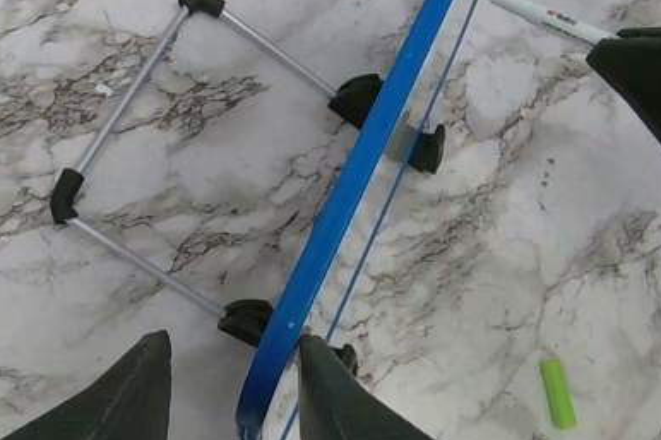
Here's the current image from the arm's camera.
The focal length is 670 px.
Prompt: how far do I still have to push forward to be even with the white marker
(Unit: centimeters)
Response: about 22.5 centimeters

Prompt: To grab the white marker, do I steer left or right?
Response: right

